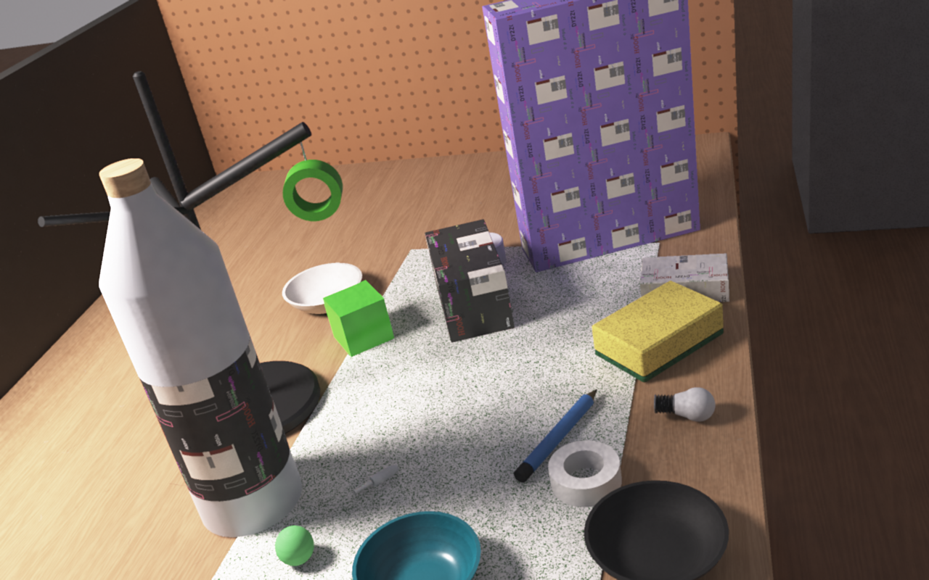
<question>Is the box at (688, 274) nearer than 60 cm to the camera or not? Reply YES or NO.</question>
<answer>NO</answer>
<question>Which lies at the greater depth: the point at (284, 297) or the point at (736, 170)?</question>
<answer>Looks like the point at (736, 170).</answer>
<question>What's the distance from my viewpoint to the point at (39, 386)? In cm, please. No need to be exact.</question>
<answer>Roughly 102 cm from the viewpoint.</answer>
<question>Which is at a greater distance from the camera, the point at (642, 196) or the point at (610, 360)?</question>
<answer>The point at (642, 196) is further.</answer>
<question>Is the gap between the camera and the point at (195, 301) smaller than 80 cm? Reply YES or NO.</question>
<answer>YES</answer>
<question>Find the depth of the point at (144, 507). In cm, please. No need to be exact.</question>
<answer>82 cm, roughly.</answer>
